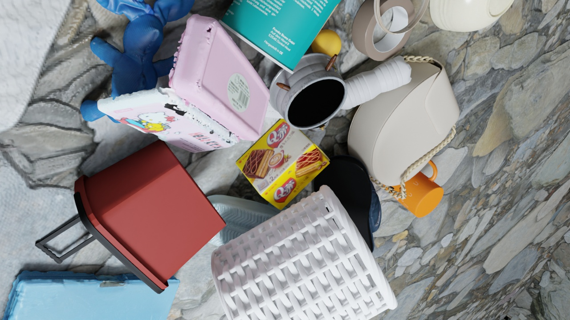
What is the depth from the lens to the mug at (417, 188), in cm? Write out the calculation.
Edge pixels: (398, 202), (435, 165)
Real span across the view ≈ 10.9 cm
Apparent span = sqrt((435 - 398)^2 + (202 - 165)^2) = 52 px
Focal length ≈ 410 px
Depth = focal length * real span / apparent span = 410 * 10.9 / 52 = 85.9 cm
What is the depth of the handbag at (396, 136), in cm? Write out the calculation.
Edge pixels: (445, 69), (366, 168)
Real span across the view ≈ 22.1 cm
Apparent span = sqrt((445 - 366)^2 + (168 - 69)^2) = 127 px
Depth = focal length * real span / apparent span = 410 * 22.1 / 127 = 71.3 cm
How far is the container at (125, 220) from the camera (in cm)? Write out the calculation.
Edge pixels: (169, 148), (58, 263)
Real span across the view ≈ 18.9 cm
Apparent span = sqrt((169 - 58)^2 + (263 - 148)^2) = 160 px
Depth = focal length * real span / apparent span = 410 * 18.9 / 160 = 48.4 cm
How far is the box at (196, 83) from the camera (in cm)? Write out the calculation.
Edge pixels: (111, 116), (217, 20)
Real span across the view ≈ 15.5 cm
Apparent span = sqrt((217 - 111)^2 + (116 - 20)^2) = 143 px
Depth = focal length * real span / apparent span = 410 * 15.5 / 143 = 44.4 cm
